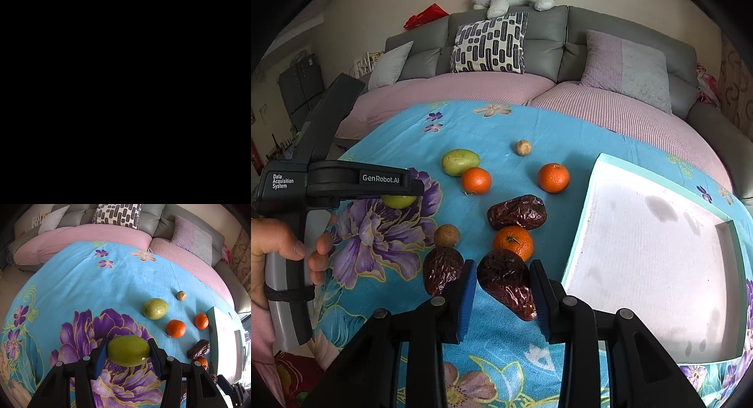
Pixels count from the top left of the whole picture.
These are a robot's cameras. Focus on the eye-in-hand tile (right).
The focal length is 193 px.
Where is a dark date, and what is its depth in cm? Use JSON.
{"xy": [507, 283], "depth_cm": 11.5}
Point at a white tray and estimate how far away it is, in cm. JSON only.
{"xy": [643, 267], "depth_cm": 15.3}
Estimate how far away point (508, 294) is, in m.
0.114
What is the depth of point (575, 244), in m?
0.149
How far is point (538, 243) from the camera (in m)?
0.184
